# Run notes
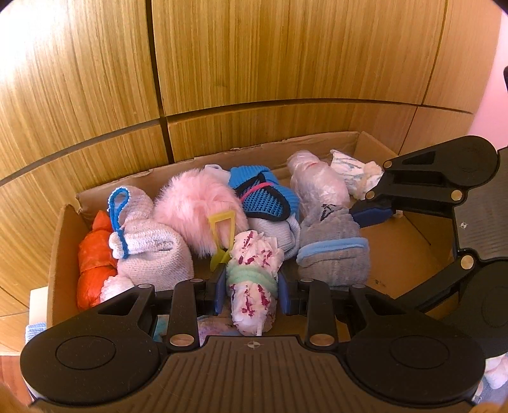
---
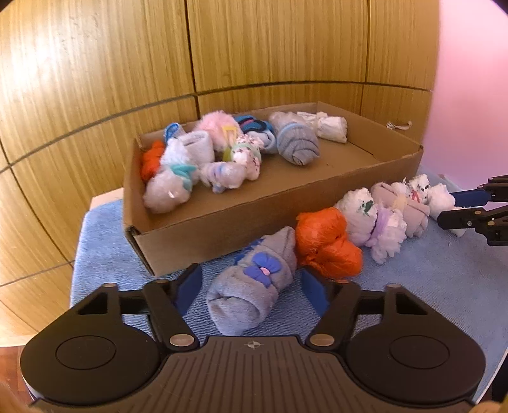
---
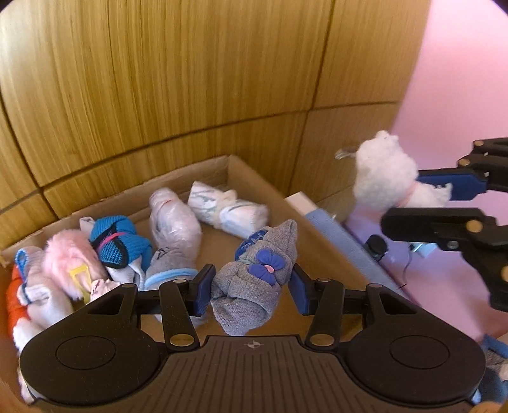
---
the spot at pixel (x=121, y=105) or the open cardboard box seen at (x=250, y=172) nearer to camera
the spot at pixel (x=121, y=105)
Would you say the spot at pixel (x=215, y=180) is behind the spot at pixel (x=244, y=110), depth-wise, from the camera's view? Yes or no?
yes
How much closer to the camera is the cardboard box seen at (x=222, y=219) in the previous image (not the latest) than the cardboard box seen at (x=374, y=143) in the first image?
2.6 inches
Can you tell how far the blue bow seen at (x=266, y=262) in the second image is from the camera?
5.3 inches
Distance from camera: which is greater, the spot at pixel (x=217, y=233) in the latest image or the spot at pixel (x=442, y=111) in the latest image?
the spot at pixel (x=442, y=111) in the latest image
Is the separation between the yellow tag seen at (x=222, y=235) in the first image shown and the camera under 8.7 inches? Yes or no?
yes
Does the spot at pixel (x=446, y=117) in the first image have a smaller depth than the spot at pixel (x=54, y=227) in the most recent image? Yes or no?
no
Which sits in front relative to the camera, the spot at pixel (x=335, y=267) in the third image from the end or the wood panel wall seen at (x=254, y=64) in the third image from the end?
the spot at pixel (x=335, y=267) in the third image from the end
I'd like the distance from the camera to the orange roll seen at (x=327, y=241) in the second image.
5.9 inches
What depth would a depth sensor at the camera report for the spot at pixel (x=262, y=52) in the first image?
6.1 inches
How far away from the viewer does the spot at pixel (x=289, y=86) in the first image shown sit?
7.1 inches
